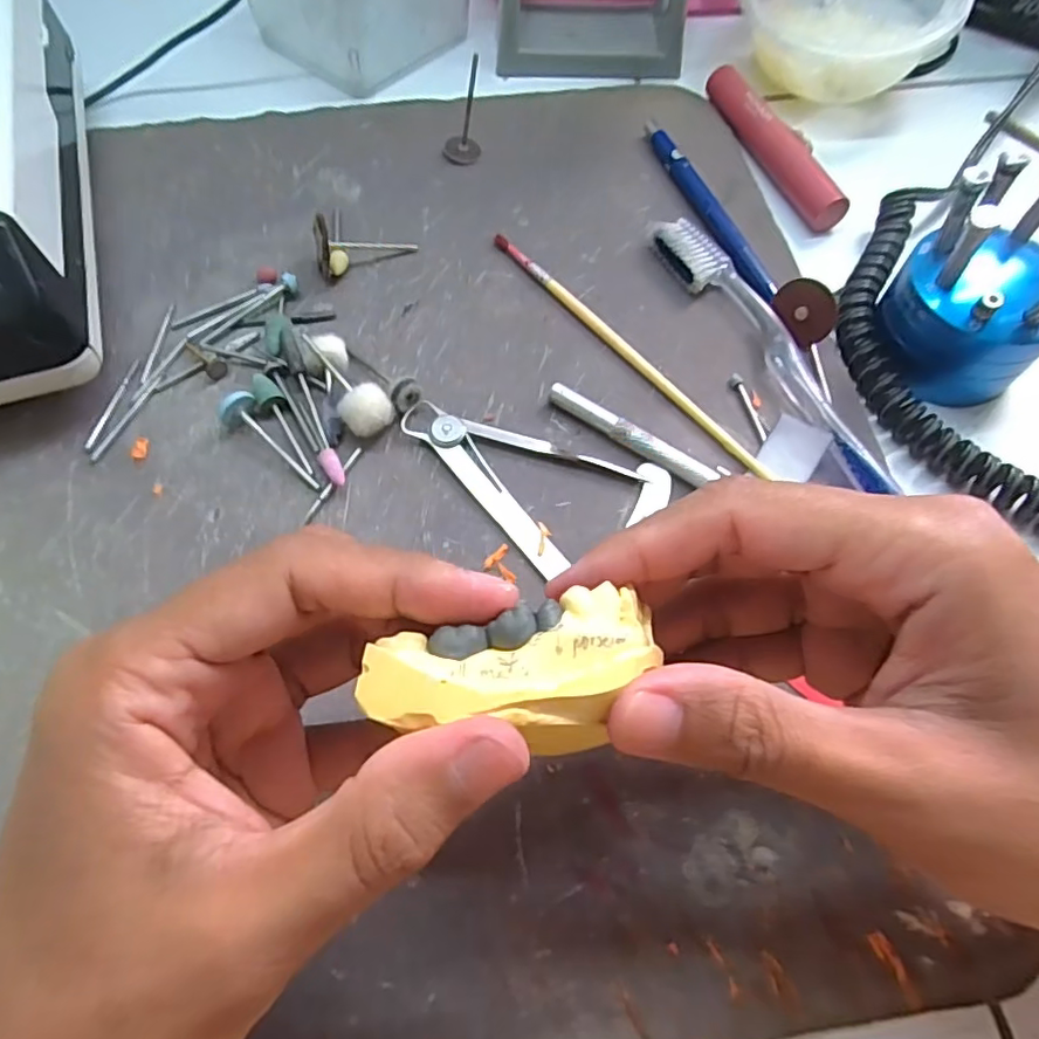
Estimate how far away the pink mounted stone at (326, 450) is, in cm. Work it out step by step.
Edges: (296, 375), (343, 486)
Real span ≈ 4.4 cm
Span in pixels = √((343 − 296)² + (486 − 375)²) = 121 px
Focal length ≈ 660 px
Distance from the camera = focal length × real span ÷ span in pixels = 660 × 4.4 ÷ 121 = 24.0 cm
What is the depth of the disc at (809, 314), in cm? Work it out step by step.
Edges: (789, 281), (827, 337)
Real span ≈ 2.6 cm
Span in pixels = √((827 − 789)² + (337 − 281)²) = 68 px
Distance from the camera = focal length × real span ÷ span in pixels = 660 × 2.6 ÷ 68 = 25.2 cm
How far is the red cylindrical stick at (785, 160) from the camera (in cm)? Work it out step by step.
Edges: (716, 69), (837, 224)
Real span ≈ 9.3 cm
Span in pixels = √((837 − 716)² + (224 − 69)²) = 197 px
Distance from the camera = focal length × real span ÷ span in pixels = 660 × 9.3 ÷ 197 = 31.2 cm
